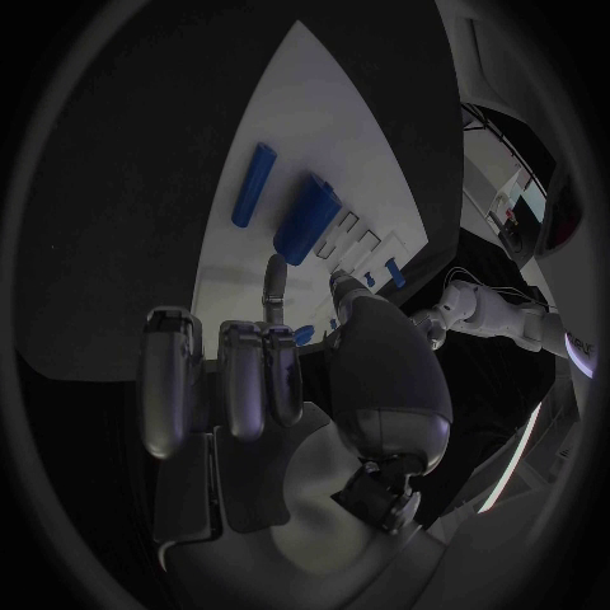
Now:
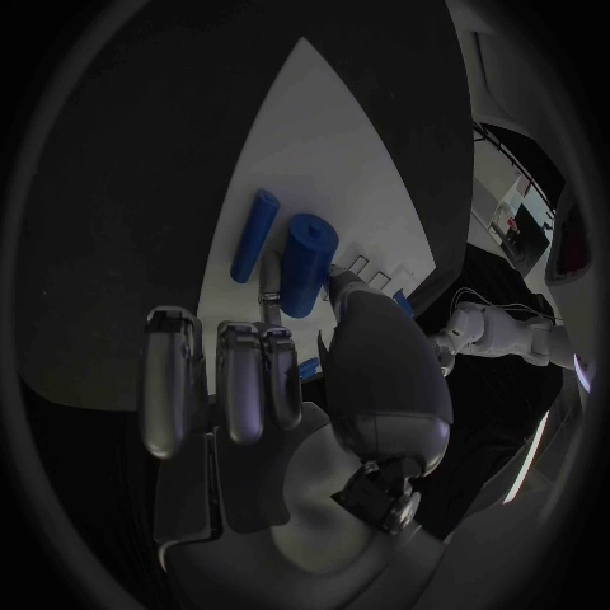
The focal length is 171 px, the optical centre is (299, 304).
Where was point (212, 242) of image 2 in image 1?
[217, 189]
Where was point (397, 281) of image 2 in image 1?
[388, 247]
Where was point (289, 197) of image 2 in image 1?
[286, 152]
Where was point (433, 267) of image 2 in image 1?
[426, 241]
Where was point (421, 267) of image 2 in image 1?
[413, 238]
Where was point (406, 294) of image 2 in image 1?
[398, 265]
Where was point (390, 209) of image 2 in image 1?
[380, 172]
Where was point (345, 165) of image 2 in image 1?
[336, 127]
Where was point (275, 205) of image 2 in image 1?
[273, 154]
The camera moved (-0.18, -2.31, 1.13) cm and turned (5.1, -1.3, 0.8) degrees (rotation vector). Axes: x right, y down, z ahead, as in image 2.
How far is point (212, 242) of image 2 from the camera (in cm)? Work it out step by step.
Same point in image 1: (217, 189)
Lens distortion: too large to triangulate
Depth by eye ≈ 9.7 cm
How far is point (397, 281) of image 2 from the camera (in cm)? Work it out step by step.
Same point in image 1: (388, 247)
Lens distortion: too large to triangulate
Depth by eye ≈ 24.3 cm
